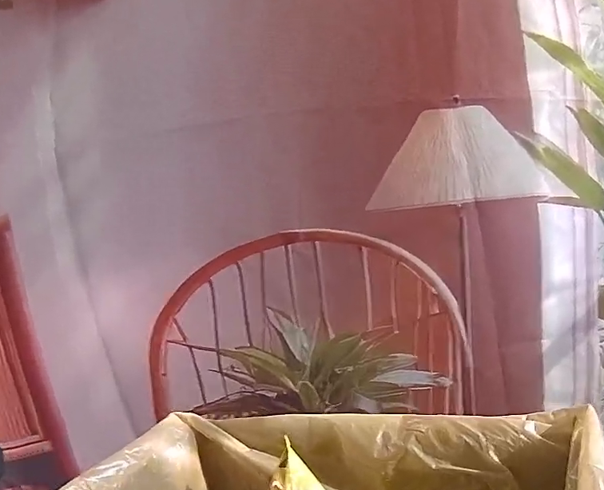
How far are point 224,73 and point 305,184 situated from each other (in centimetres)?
16.3

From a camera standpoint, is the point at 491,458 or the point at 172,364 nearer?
the point at 491,458

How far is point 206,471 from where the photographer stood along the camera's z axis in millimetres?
425

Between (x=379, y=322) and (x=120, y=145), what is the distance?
0.378 meters

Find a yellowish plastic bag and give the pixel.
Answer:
[574, 472]

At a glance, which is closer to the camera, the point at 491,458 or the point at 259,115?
the point at 491,458

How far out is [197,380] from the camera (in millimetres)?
709

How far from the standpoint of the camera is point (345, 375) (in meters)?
0.725

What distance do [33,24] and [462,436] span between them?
2.140 ft

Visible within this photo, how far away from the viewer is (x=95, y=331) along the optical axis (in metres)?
0.690

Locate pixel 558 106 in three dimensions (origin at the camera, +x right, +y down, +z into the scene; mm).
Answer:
(320, -191, 708)

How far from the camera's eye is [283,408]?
0.723 metres

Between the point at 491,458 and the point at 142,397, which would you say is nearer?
the point at 491,458

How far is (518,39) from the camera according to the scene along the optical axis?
2.268 feet

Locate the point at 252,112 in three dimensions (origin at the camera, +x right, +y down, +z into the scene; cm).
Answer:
(-6.0, -15.4, 67.6)

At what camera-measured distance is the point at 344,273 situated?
709 millimetres

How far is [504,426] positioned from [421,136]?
1.428 feet

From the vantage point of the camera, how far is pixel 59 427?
0.691m
